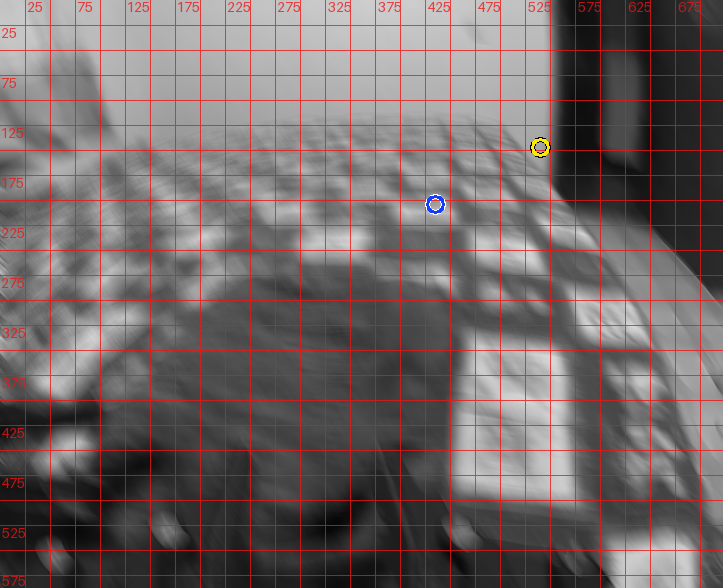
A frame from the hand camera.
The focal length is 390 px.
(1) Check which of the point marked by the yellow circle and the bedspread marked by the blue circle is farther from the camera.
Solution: point marked by the yellow circle
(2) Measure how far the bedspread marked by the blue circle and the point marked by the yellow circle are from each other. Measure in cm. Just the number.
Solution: 181.8
